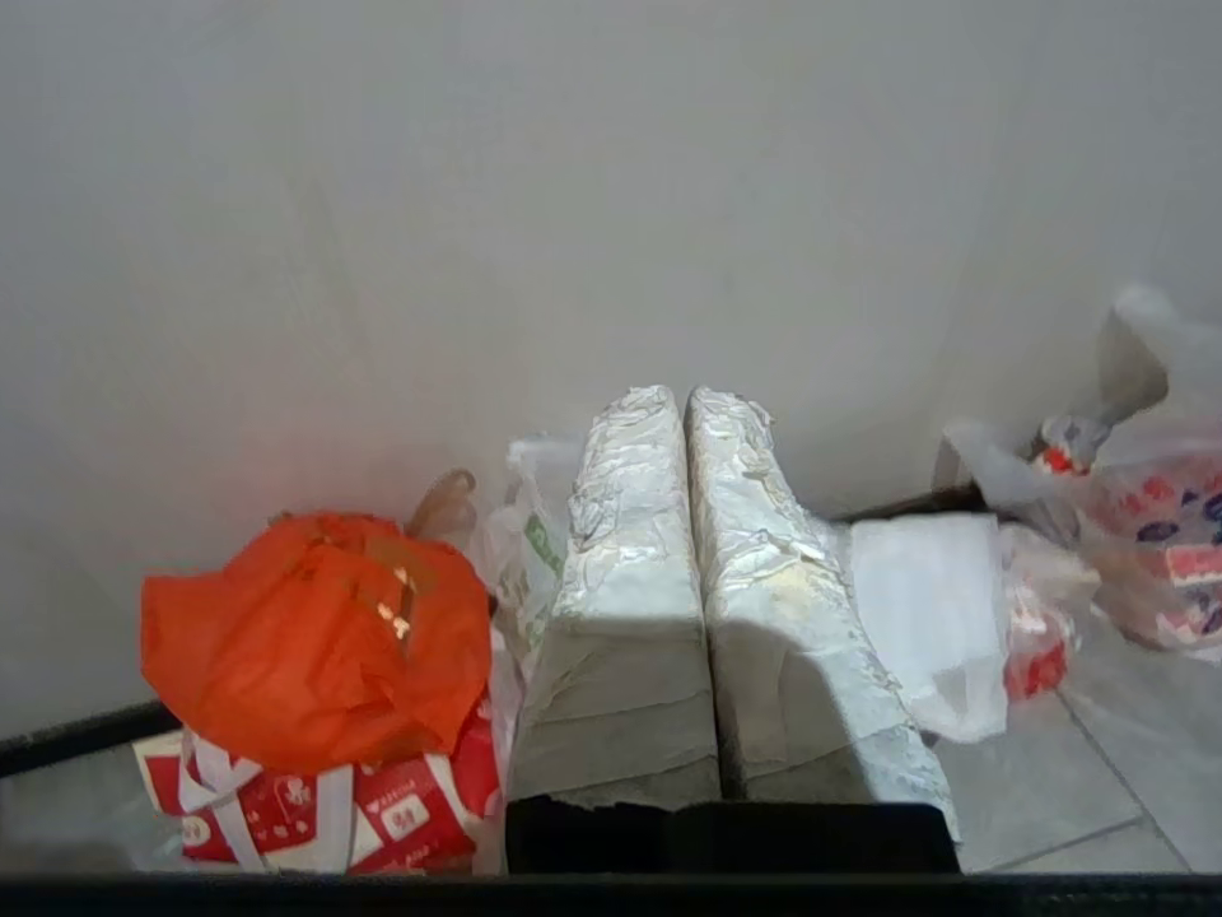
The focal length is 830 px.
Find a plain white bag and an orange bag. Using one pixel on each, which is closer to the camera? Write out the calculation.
Plain white bag: at (926, 558), depth ≈ 76.3 cm
Orange bag: at (315, 647), depth ≈ 55.9 cm
Compare the depths: 55.9 < 76.3
Closer to the camera: orange bag
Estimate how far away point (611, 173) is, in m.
0.57
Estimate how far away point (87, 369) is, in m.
0.56
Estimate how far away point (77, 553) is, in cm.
66.4
